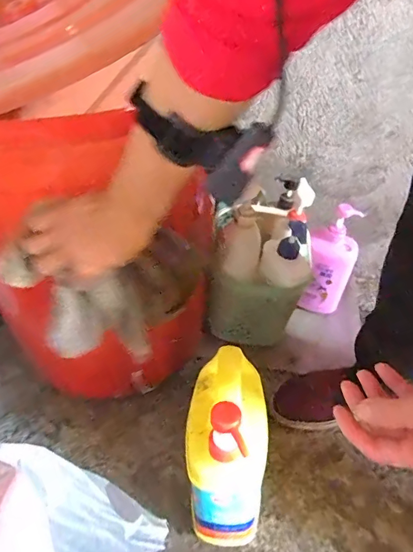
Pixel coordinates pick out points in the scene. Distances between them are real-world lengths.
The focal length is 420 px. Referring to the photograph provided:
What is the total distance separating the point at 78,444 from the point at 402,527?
0.478 meters

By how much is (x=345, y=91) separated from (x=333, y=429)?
594 mm

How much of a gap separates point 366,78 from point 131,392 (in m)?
0.693

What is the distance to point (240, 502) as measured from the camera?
0.455 meters

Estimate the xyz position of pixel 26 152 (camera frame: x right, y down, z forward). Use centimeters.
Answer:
(-16.4, -11.2, 37.9)

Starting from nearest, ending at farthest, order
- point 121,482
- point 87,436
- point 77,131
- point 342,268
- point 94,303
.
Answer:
point 77,131
point 94,303
point 121,482
point 87,436
point 342,268

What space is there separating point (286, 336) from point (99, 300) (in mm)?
443

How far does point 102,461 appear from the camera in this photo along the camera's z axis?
24.63 inches

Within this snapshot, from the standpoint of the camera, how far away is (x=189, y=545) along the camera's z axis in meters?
0.544

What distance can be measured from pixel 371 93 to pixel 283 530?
730 millimetres

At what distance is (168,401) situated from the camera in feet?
2.324

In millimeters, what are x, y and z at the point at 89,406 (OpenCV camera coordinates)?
(-198, 220, 708)

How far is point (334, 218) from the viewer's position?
0.893 metres

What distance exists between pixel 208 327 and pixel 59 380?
28.4 cm

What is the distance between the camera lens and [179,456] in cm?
62.7

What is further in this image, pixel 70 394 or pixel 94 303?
pixel 70 394

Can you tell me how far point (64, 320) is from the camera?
46.3 centimetres

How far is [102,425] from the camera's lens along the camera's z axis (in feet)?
2.226

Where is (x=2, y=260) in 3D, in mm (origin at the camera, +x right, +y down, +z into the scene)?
(-205, -16, 420)

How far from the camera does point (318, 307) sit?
875 mm

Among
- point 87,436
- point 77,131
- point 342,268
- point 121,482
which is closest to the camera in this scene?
point 77,131

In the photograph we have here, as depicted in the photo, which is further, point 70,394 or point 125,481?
point 70,394

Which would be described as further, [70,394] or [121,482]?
[70,394]
